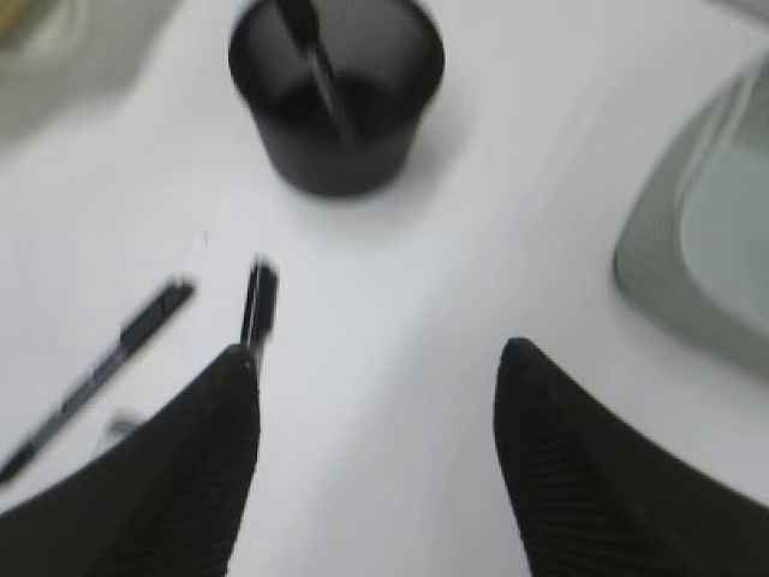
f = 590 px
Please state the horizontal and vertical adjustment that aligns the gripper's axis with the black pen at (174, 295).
10.1 cm left, 6.3 cm down
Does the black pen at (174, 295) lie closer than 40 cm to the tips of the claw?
yes
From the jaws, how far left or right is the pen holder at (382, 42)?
0.5 cm right
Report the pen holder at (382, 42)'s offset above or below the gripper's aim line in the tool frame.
5.2 cm up
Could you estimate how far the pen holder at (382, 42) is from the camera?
about 30.3 cm
